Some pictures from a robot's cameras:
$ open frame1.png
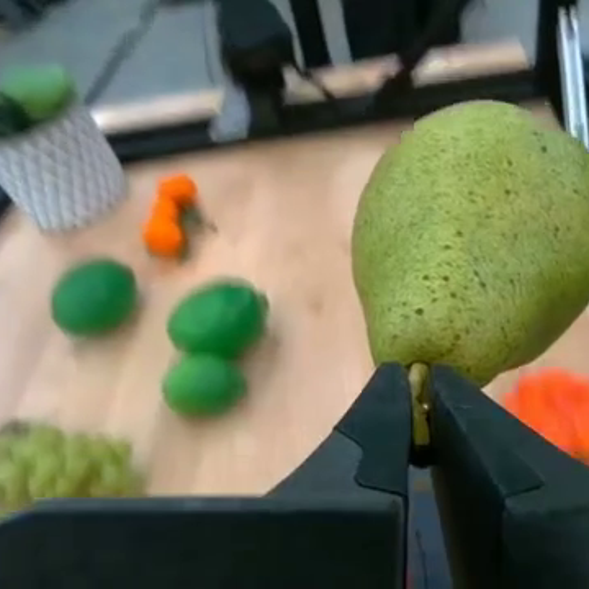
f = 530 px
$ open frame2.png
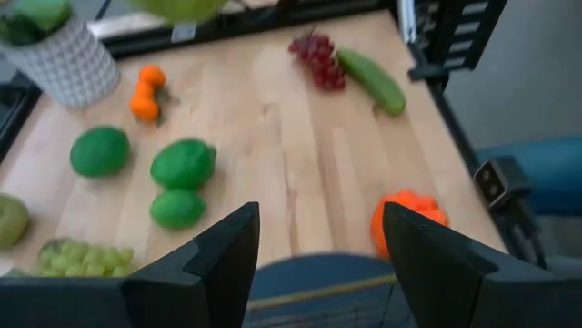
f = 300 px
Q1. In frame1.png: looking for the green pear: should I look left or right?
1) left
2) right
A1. 2

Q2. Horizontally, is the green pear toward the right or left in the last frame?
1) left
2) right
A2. 1

